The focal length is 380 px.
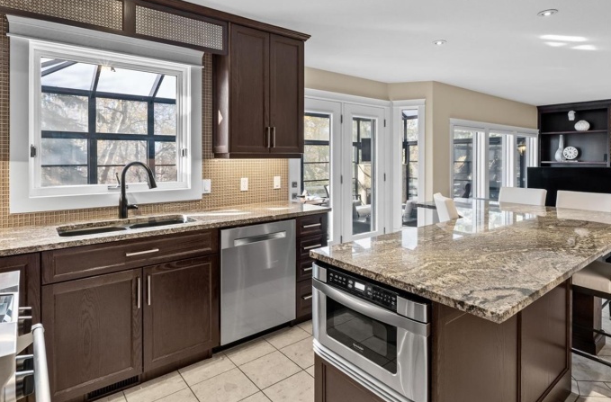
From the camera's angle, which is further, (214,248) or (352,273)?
(214,248)

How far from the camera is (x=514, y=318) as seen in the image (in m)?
1.66

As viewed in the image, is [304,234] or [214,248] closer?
[214,248]

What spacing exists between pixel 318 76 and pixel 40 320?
337cm

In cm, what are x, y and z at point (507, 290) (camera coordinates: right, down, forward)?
(71, 31, 131)

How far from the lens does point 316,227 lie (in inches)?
127

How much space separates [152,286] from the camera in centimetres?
244

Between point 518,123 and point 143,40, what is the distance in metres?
6.22

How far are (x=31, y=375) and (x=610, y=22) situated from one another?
3.84 meters

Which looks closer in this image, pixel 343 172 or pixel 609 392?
pixel 609 392

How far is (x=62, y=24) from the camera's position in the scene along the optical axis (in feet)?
7.72

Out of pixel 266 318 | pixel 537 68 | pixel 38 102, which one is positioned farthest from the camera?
pixel 537 68

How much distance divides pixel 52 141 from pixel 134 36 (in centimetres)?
86

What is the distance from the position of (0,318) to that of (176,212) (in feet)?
6.39

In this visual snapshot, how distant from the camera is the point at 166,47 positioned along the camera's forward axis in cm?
282

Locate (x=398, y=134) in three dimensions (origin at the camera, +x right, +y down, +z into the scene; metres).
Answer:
(1.23, -0.88, 4.97)

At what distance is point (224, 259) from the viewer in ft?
8.86

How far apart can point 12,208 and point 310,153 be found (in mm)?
2667

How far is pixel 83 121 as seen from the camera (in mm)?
2676

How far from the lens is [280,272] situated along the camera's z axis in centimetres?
303

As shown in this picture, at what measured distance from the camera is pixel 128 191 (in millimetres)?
2839

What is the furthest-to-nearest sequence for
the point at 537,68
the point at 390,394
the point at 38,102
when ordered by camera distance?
the point at 537,68, the point at 38,102, the point at 390,394

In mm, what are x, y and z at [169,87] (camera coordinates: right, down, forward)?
(-1056, -890, 3028)
